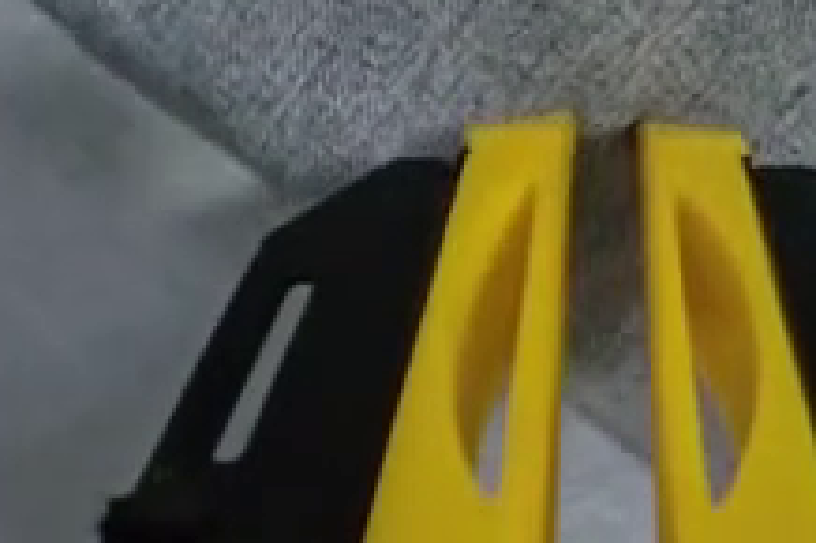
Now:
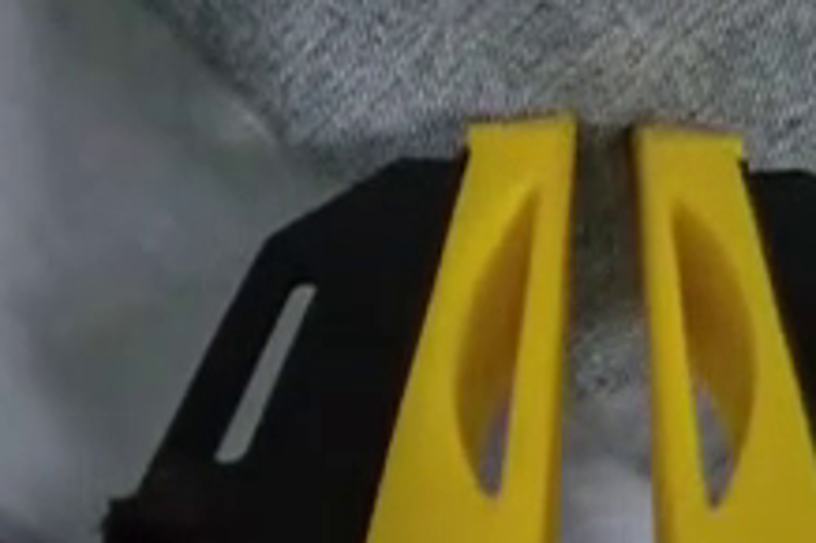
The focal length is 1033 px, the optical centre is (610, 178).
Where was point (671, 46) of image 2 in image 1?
[670, 30]
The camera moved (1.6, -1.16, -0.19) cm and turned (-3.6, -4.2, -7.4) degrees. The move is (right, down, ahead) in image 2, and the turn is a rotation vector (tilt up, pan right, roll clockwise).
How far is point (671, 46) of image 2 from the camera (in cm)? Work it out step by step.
In image 1: (670, 30)
Lens distortion: small
Corrected for the turn = (670, 30) rotated by (3.6, 4.2, 7.4) degrees = (771, -24)
Parallax in x = 771 - 671 = 100 px
Pixels from centre = 771 - 610 = 161 px
Depth = (focal length × move right - pixels from centre × move ahead) / parallax = (1033 × 1.6 - 161 × (-0.19)) / 100 = (1652.8 - (-30.59)) / 100 = 1683.39 / 100 = 16.8 cm
